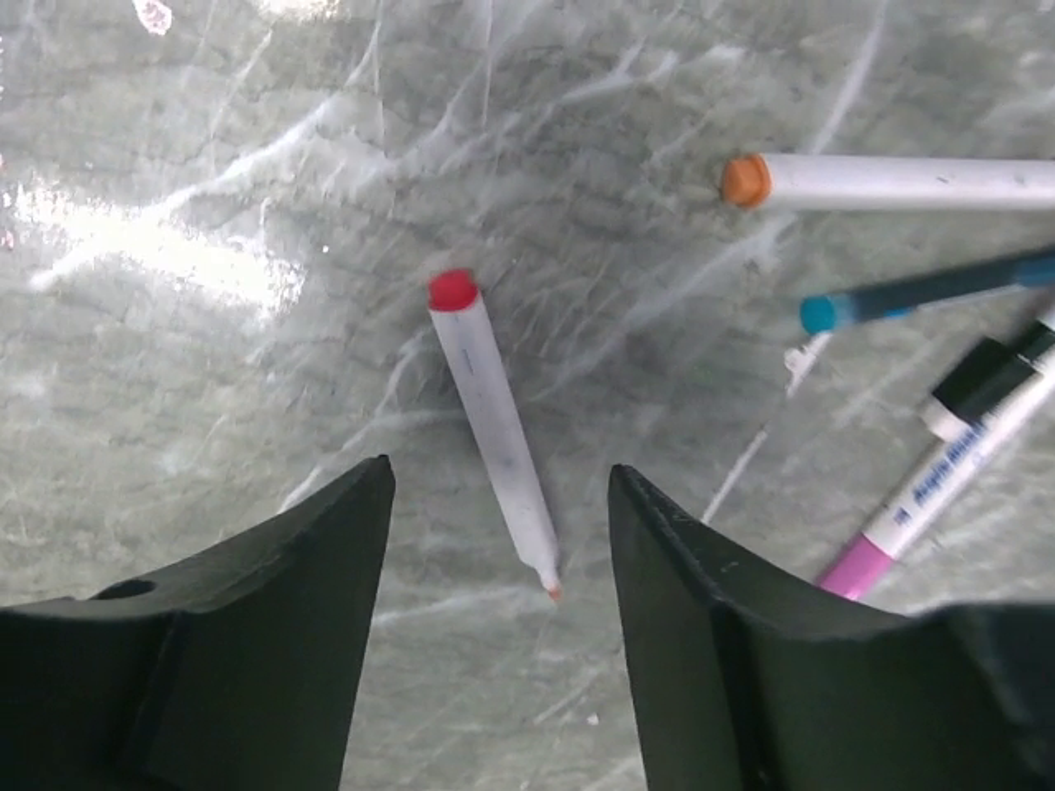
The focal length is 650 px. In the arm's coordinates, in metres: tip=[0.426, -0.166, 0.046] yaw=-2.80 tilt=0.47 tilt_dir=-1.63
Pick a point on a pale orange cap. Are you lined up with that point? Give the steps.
Pale orange cap: at (745, 177)
Spot straight below the gripper: (482, 413)
Error right in the image ≈ 0.060 m
Error up in the image ≈ 0.062 m
Image right, in the arm's axes = (cos(yaw), sin(yaw)) = (cos(-2.80), sin(-2.80)) = (-0.942, -0.335)
Image up, in the arm's axes = (-sin(yaw), cos(yaw)) = (0.335, -0.942)
Move = error right * image right + error up * image up = 0.060 * (-0.942, -0.335) + 0.062 * (0.335, -0.942) = (-0.036, -0.079) m
New position = tip + move = (0.426, -0.166) + (-0.036, -0.079) = (0.390, -0.245) m
Distance to move = sqrt((-0.036)^2 + (-0.079)^2) = 0.087 m
Lined up (within 0.02 m)? 0.087 >= 0.02, so no
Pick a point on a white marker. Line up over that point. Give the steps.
White marker: at (459, 320)
Spot straight below the gripper: (482, 413)
Error right in the image ≈ -0.006 m
Error up in the image ≈ 0.028 m
Image right, in the arm's axes = (cos(yaw), sin(yaw)) = (cos(-2.80), sin(-2.80)) = (-0.942, -0.335)
Image up, in the arm's axes = (-sin(yaw), cos(yaw)) = (0.335, -0.942)
Move = error right * image right + error up * image up = -0.006 * (-0.942, -0.335) + 0.028 * (0.335, -0.942) = (0.015, -0.024) m
New position = tip + move = (0.426, -0.166) + (0.015, -0.024) = (0.441, -0.190) m
Distance to move = sqrt(0.015^2 + (-0.024)^2) = 0.028 m
Lined up to begin with (within 0.02 m)? 0.028 >= 0.02, so no
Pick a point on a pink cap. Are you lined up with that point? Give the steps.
Pink cap: at (862, 564)
Spot straight below the gripper: (482, 413)
Error right in the image ≈ 0.128 m
Error up in the image ≈ -0.065 m
Image right, in the arm's axes = (cos(yaw), sin(yaw)) = (cos(-2.80), sin(-2.80)) = (-0.942, -0.335)
Image up, in the arm's axes = (-sin(yaw), cos(yaw)) = (0.335, -0.942)
Move = error right * image right + error up * image up = 0.128 * (-0.942, -0.335) + (-0.065) * (0.335, -0.942) = (-0.142, 0.018) m
New position = tip + move = (0.426, -0.166) + (-0.142, 0.018) = (0.284, -0.148) m
Distance to move = sqrt((-0.142)^2 + 0.018^2) = 0.143 m
Lined up (within 0.02 m)? 0.143 >= 0.02, so no
